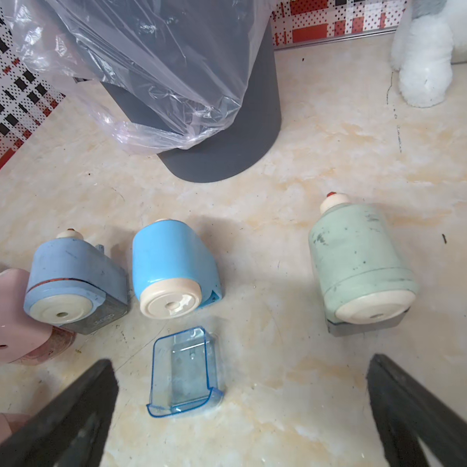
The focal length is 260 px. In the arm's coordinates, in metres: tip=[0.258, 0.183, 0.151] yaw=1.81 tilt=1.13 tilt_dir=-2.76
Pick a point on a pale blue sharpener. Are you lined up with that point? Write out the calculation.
Pale blue sharpener: at (175, 271)
Where the gripper would land if lowered vertically: (293, 413)
Gap right in the image: about -0.072 m
Gap up in the image: about 0.084 m
Image right, in the arm's axes = (cos(yaw), sin(yaw)) = (cos(1.81), sin(1.81)) = (-0.237, 0.972)
Image up, in the arm's axes = (-sin(yaw), cos(yaw)) = (-0.972, -0.237)
Move = gap right * image right + gap up * image up = -0.072 * (-0.237, 0.972) + 0.084 * (-0.972, -0.237) = (-0.065, -0.090) m
Target = tip + move = (0.258, 0.183) + (-0.065, -0.090) = (0.193, 0.093) m
Length of the move = sqrt((-0.065)^2 + (-0.090)^2) = 0.111 m
Lined up (within 0.02 m)? 0.111 >= 0.02, so no
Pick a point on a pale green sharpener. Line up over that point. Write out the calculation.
Pale green sharpener: at (367, 281)
Where the gripper would land if lowered vertically: (293, 413)
Gap right in the image: about 0.061 m
Gap up in the image: about 0.054 m
Image right, in the arm's axes = (cos(yaw), sin(yaw)) = (cos(1.81), sin(1.81)) = (-0.237, 0.972)
Image up, in the arm's axes = (-sin(yaw), cos(yaw)) = (-0.972, -0.237)
Move = gap right * image right + gap up * image up = 0.061 * (-0.237, 0.972) + 0.054 * (-0.972, -0.237) = (-0.067, 0.046) m
Target = tip + move = (0.258, 0.183) + (-0.067, 0.046) = (0.191, 0.229) m
Length of the move = sqrt((-0.067)^2 + 0.046^2) = 0.081 m
Lined up before the move (within 0.02 m)? 0.081 >= 0.02, so no
